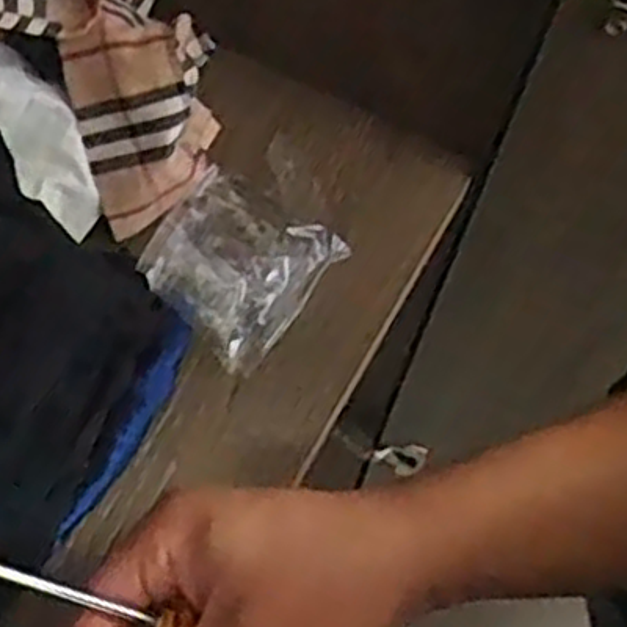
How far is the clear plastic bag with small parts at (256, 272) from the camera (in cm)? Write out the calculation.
Endpoints: (337, 233), (226, 371)
Actual size ≈ 9.0 cm
Apparent size = √((337 - 226)² + (371 - 233)²) = 177 px
Focal length ≈ 1010 px
Depth = focal length · actual size / apparent size = 1010 · 9.0 / 177 = 51.4 cm
